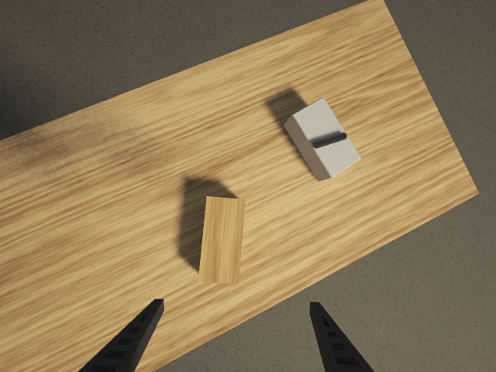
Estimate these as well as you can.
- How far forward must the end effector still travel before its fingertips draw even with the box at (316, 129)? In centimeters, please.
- Around 14.6 centimeters forward.
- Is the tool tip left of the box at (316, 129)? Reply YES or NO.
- YES
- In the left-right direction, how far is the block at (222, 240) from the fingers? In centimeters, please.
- Maybe 2.0 centimeters left.
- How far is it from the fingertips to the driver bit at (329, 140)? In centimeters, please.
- Around 17.7 centimeters to the driver bit at (329, 140).
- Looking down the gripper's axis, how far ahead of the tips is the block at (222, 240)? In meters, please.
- About 0.104 meters along the axis.
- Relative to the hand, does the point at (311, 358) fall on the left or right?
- Easy: right.
